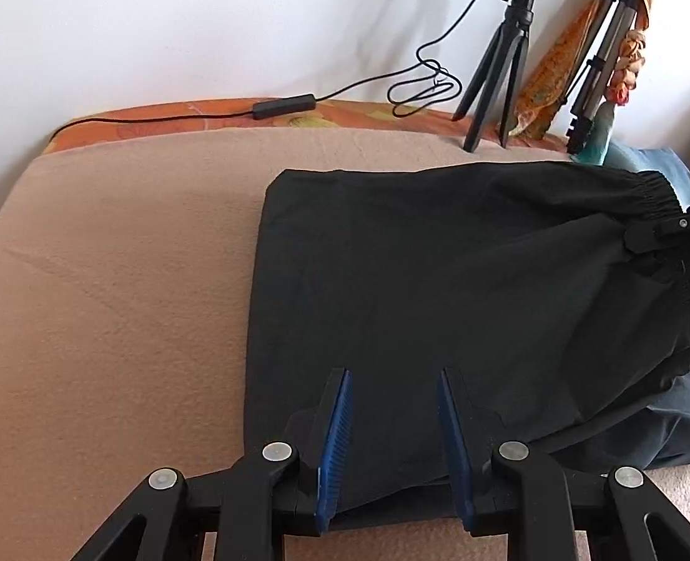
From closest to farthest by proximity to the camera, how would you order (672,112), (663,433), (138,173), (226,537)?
1. (226,537)
2. (663,433)
3. (138,173)
4. (672,112)

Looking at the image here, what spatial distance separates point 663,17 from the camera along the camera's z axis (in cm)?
38.2

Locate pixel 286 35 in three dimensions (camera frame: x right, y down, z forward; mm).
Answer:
(-75, -275, 370)

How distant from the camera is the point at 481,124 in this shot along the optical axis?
1.258 ft

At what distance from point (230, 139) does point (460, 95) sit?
1.066 ft

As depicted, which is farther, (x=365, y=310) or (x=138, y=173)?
(x=138, y=173)

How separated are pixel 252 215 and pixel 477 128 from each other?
10.83 inches

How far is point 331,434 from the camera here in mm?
86

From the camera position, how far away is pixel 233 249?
0.769 feet

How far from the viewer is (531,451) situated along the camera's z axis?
0.07 meters

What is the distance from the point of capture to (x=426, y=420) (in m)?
0.16

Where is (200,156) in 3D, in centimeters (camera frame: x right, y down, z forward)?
(-12.9, -10.6, 30.7)

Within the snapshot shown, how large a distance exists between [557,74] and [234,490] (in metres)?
0.60

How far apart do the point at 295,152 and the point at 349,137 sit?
6.7 cm

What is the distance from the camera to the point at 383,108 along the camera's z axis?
0.45 metres

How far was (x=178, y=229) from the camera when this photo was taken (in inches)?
9.41

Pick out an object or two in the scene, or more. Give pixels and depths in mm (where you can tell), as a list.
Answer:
- beige blanket (110,303): 190 mm
- black tripod (489,88): 361 mm
- cable (278,106)

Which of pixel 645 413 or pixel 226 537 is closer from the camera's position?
pixel 226 537
